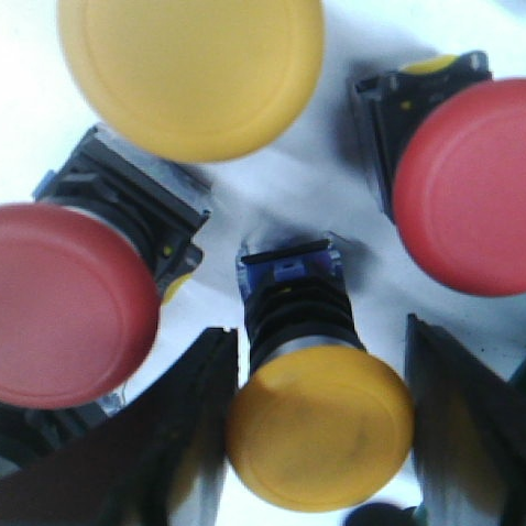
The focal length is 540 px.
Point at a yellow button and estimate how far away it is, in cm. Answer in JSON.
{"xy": [320, 428], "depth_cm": 10.5}
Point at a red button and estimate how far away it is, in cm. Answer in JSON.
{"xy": [506, 182], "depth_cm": 9.0}
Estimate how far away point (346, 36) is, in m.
0.151
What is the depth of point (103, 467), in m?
0.067
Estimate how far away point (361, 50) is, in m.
0.152
